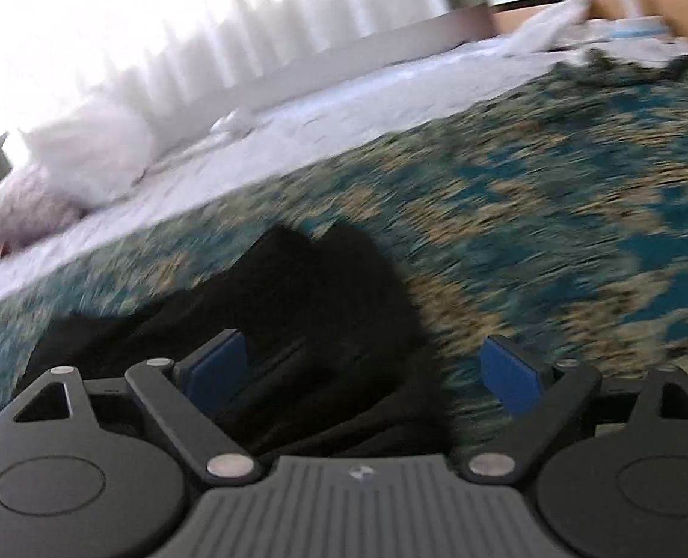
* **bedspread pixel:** (638, 219)
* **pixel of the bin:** Not in the image.
